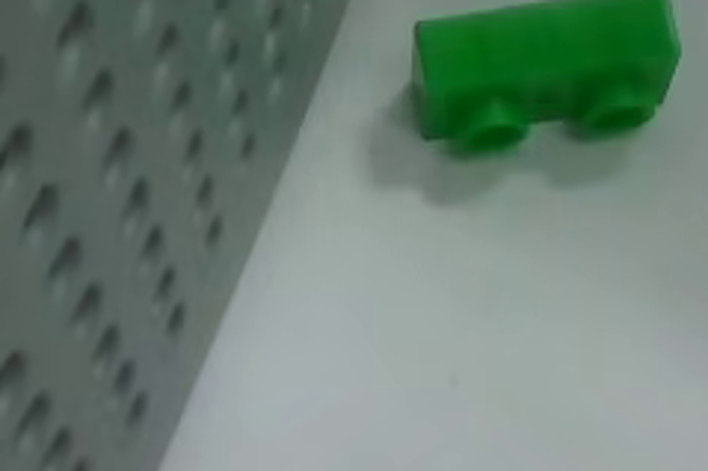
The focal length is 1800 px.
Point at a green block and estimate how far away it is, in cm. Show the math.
Pixel: (590, 63)
Edge pixels: (415, 94), (678, 52)
Apparent span = √((678 − 415)² + (94 − 52)²) = 266 px
Physical span ≈ 3.2 cm
Distance from the camera = focal length × physical span / apparent span = 1800 × 3.2 / 266 = 21.7 cm
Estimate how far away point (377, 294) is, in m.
0.22
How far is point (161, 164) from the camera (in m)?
0.16
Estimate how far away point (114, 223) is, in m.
0.15
